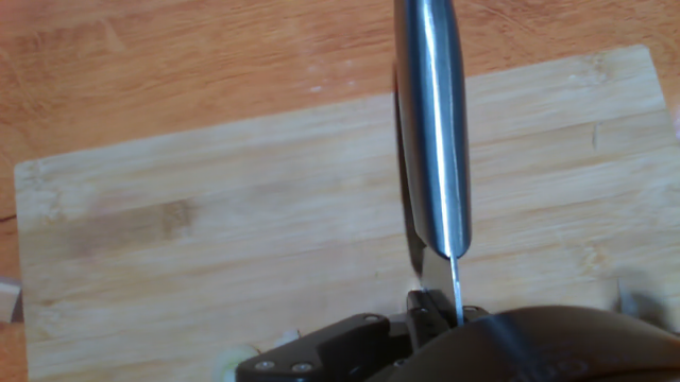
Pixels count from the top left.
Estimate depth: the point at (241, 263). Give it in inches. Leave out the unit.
9.4
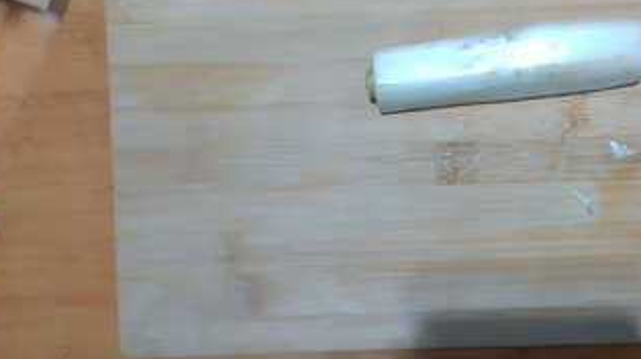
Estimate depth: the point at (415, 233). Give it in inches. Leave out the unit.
16.1
